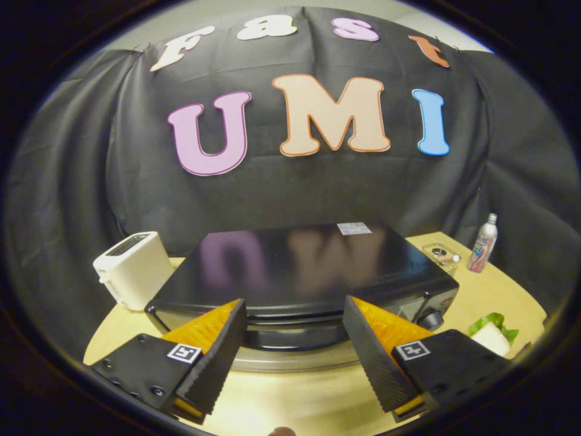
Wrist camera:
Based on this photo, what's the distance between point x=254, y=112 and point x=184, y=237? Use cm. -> Roughly 54.9 centimetres in a straight line.
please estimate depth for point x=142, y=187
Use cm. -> 59.7 centimetres, roughly.
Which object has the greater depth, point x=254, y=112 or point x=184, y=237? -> The farther one is point x=184, y=237.
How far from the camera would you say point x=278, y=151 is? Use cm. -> 56.1 centimetres, roughly.
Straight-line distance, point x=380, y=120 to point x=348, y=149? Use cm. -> Straight line: 16.8 centimetres.
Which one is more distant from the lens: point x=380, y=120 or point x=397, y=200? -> Point x=397, y=200 is the more distant one.
